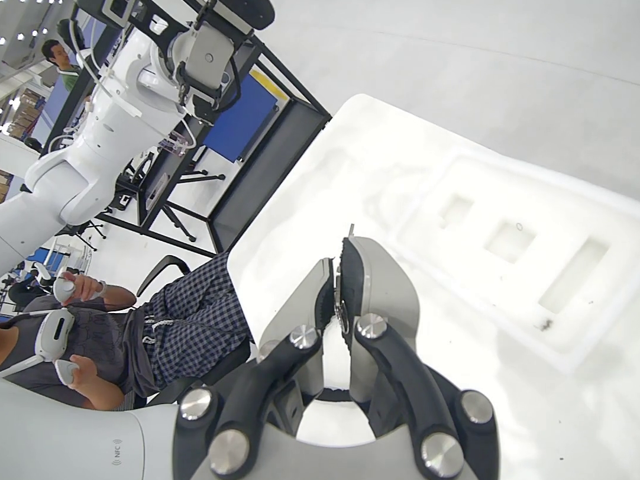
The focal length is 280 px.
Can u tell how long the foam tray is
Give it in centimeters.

30.7 centimeters

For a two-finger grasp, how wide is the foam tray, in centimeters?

20.4 centimeters

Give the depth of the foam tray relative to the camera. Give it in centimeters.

31.8 centimeters

